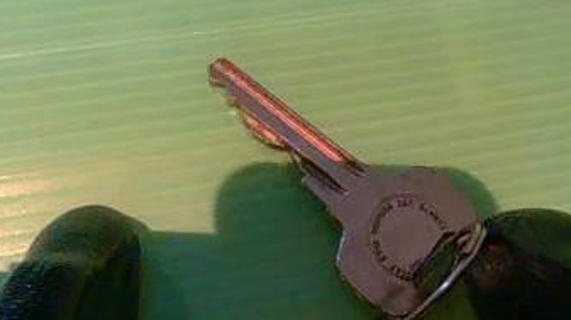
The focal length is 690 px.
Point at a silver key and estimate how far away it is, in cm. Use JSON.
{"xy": [414, 232], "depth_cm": 10.5}
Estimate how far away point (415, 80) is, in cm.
12.8
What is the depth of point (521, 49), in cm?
13.3
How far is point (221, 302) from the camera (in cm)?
10.9
